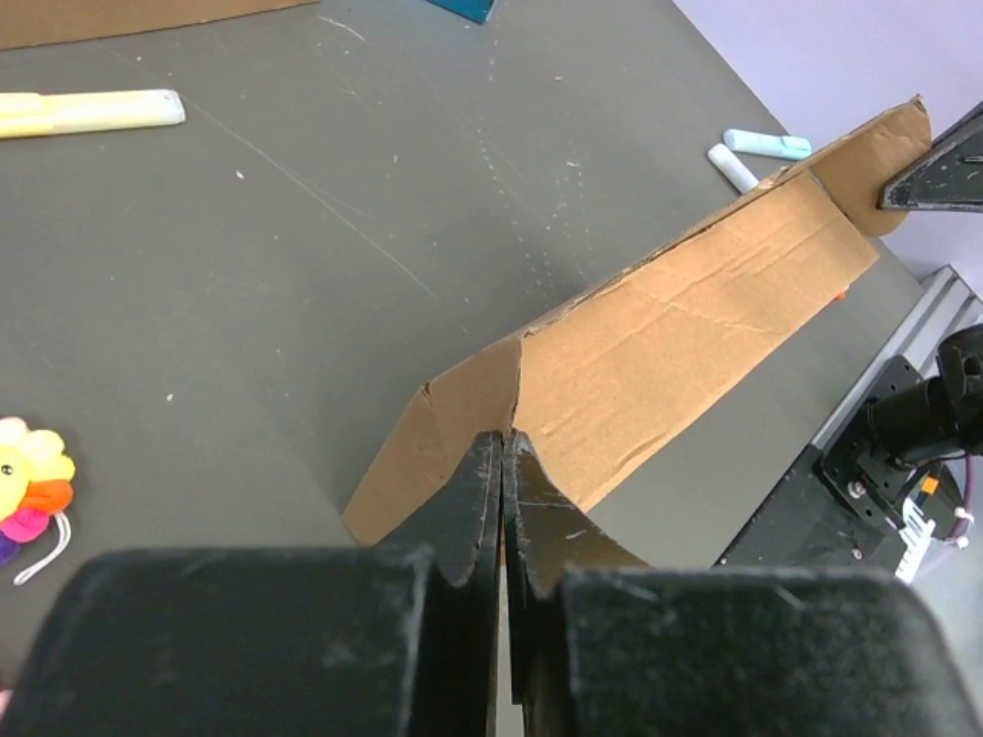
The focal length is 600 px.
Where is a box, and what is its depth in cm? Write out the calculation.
Position in the image: (676, 330)
Edge pixels: (613, 279), (696, 418)
Apparent span = sqrt((696 - 613)^2 + (418 - 279)^2) = 162 px
True span ≈ 6.0 cm
Depth = focal length * true span / apparent span = 600 * 6.0 / 162 = 22.2 cm
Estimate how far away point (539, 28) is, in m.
0.585
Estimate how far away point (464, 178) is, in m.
0.468
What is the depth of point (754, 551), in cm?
43.1
